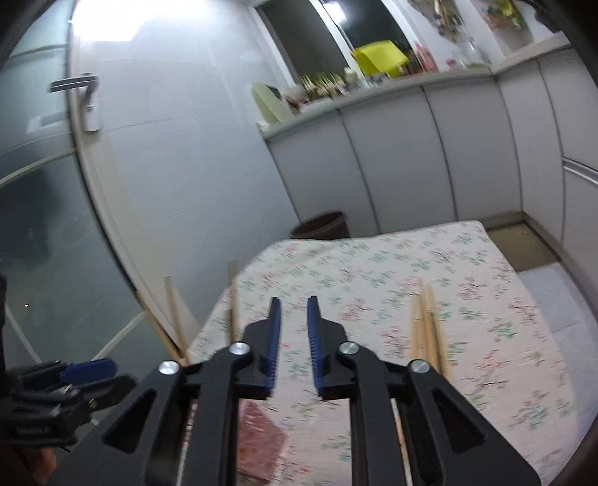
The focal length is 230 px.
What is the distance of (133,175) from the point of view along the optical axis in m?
0.488

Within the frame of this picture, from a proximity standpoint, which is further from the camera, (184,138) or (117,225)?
(184,138)

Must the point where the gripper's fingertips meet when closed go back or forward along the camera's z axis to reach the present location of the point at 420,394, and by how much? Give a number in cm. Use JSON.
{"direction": "back", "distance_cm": 8.0}

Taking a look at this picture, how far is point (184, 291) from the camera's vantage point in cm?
59.1

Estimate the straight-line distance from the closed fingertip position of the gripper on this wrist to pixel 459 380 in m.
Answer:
0.218

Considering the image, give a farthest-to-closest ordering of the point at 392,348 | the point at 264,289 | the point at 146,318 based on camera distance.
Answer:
the point at 264,289 > the point at 146,318 > the point at 392,348

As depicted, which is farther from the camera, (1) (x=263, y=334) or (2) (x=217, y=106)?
(2) (x=217, y=106)

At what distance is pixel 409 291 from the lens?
0.349 m

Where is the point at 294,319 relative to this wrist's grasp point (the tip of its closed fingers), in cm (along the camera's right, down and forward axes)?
(-0.2, 9.4, 28.3)

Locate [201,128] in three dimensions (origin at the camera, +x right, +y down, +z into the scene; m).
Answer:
(-0.344, -0.442, 0.719)

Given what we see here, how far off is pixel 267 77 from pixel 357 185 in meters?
0.988

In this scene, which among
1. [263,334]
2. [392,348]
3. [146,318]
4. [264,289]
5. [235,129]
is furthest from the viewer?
[235,129]

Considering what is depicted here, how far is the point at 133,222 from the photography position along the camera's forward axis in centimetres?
37.5

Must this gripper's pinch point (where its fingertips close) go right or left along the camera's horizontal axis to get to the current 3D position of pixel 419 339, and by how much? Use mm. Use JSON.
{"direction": "right", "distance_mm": 167}

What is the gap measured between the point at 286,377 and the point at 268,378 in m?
0.269

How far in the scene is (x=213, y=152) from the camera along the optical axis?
0.763 meters

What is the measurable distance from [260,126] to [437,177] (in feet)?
2.901

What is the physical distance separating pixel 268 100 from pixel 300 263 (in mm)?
998

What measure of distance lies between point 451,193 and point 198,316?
3.634ft

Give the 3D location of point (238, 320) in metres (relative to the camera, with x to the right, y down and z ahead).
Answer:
(-0.120, 0.154, 0.467)

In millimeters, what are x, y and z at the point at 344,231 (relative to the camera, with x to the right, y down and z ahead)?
(198, -65, 915)

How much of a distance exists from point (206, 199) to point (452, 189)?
1.014 metres

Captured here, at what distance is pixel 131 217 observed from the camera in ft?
1.217

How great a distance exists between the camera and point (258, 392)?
6.4cm

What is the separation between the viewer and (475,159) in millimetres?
721

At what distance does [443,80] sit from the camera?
61.0cm

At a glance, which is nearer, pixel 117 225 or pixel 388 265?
pixel 117 225
